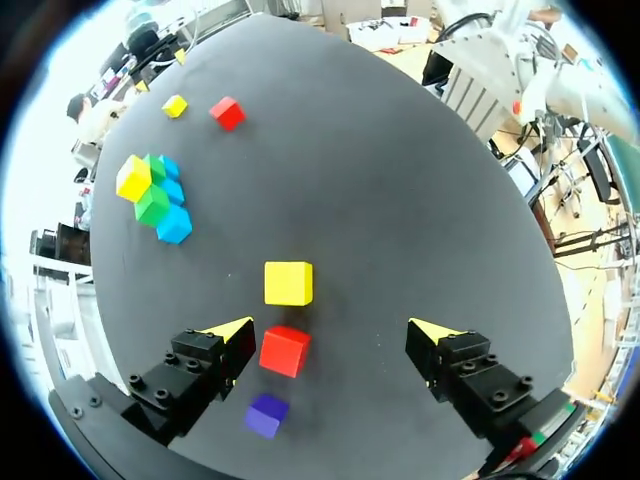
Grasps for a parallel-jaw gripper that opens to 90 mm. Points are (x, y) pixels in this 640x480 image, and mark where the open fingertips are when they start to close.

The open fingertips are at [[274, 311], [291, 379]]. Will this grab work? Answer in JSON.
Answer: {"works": true}

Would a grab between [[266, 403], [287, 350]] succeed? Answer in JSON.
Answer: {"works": false, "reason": "finger_hits_object"}

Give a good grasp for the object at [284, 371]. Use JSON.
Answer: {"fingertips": [[260, 337], [319, 356]]}

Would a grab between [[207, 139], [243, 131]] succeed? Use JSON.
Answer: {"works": false, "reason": "slips"}

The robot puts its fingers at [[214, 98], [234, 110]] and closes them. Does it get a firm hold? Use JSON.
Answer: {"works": false, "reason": "finger_hits_object"}

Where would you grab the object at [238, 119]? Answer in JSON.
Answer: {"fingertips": [[214, 131], [245, 104]]}

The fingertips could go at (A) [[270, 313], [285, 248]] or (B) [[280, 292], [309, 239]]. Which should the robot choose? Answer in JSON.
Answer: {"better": "A", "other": "finger_hits_object"}

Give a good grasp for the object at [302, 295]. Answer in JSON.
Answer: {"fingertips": [[263, 282], [325, 282]]}

